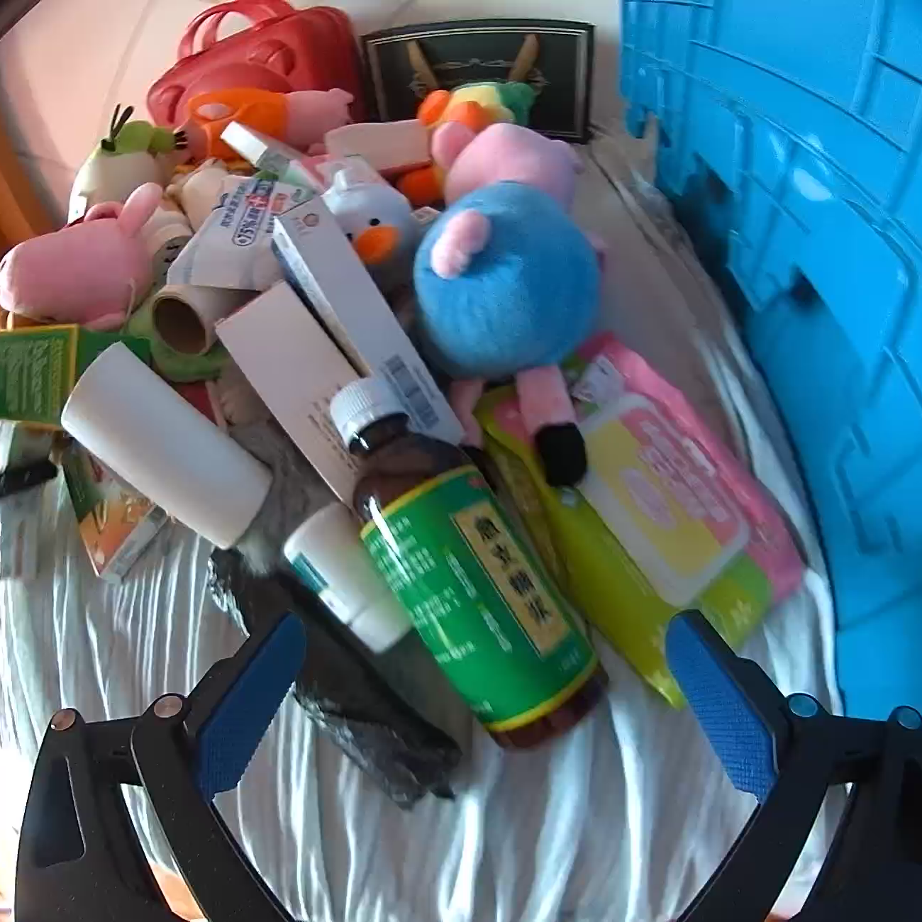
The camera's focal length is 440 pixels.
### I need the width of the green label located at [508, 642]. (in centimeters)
Maybe 4.6 centimeters.

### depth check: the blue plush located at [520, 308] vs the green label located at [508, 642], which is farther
The blue plush, I'd say.

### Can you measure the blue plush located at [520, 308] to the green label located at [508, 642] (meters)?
It's about 0.123 meters.

